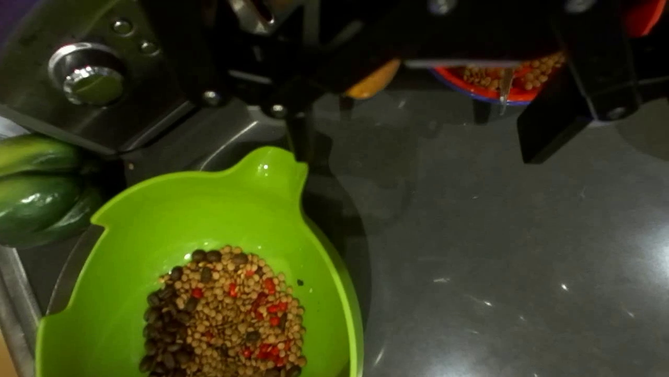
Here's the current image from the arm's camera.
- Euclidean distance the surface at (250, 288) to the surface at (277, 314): 2.7cm
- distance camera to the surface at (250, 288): 27.8cm
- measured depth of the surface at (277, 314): 27.3cm
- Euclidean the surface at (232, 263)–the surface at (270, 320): 5.0cm
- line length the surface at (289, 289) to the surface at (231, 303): 4.4cm
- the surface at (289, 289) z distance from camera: 27.7cm
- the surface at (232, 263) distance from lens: 28.3cm
